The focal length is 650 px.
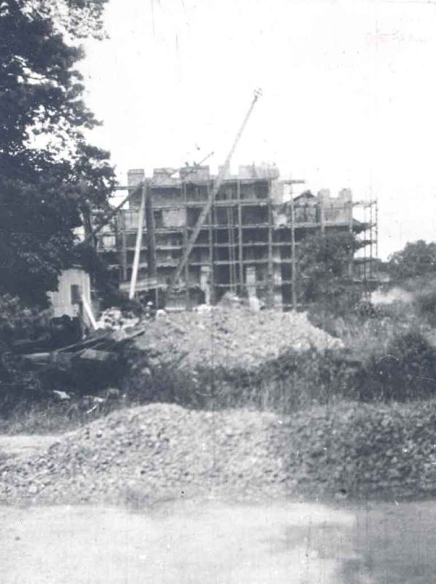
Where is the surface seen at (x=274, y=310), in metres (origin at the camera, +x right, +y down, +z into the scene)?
(1.65, 0.55, 19.03)

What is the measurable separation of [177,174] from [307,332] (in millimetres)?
5166

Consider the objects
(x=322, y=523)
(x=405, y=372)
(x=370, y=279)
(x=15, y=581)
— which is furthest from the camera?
(x=370, y=279)

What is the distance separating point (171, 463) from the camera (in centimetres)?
839

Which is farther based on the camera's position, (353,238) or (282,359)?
(353,238)

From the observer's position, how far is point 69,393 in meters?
13.4

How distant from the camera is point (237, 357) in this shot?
14.8 meters

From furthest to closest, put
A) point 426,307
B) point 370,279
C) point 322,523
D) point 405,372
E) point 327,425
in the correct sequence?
point 370,279
point 426,307
point 405,372
point 327,425
point 322,523

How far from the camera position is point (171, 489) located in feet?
26.1

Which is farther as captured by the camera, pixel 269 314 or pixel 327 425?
pixel 269 314

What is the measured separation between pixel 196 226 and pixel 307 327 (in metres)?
4.33

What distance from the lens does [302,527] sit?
6.81m

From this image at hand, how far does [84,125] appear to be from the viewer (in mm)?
12523

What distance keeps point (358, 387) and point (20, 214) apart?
7272 millimetres

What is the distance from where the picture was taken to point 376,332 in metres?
15.9

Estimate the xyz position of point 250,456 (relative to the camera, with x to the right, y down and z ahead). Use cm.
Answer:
(43, 216, 847)

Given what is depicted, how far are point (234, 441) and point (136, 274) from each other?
24.6ft

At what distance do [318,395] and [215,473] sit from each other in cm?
455

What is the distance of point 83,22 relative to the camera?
38.6 ft

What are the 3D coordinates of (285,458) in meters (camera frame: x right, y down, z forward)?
(0.87, 2.15, 8.34)

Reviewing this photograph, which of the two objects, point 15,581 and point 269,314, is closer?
point 15,581

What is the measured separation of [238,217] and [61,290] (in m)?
12.9

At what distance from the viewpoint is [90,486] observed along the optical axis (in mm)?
8070
